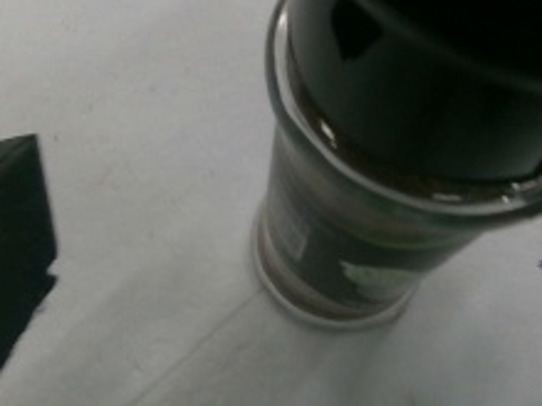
The spot at pixel (206, 209) is at a depth of 13.9 cm.
Ranking the spot at pixel (241, 164) and the spot at pixel (308, 394) by depth, the farther comes out as the spot at pixel (241, 164).
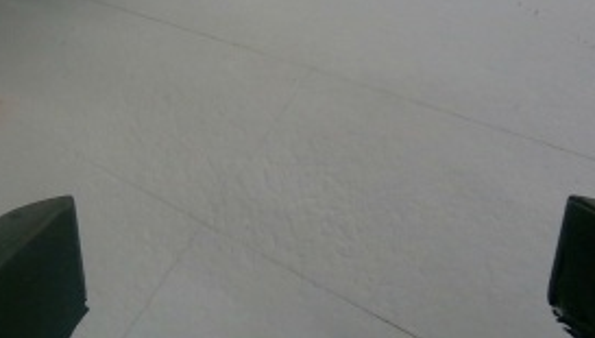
The spot at pixel (415, 258) is at a depth of 17.9 cm.
Ranking the spot at pixel (103, 288) and the spot at pixel (336, 90) by depth, the farther comes out as the spot at pixel (336, 90).
